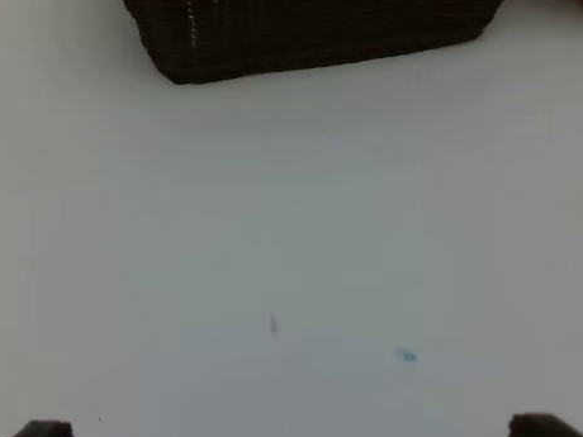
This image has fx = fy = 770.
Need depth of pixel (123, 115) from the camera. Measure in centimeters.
52.4 cm
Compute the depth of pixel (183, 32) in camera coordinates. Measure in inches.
19.3 in
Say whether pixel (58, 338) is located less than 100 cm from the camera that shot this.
Yes
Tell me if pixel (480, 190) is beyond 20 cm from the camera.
Yes
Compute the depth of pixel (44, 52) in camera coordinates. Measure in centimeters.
56.4 cm
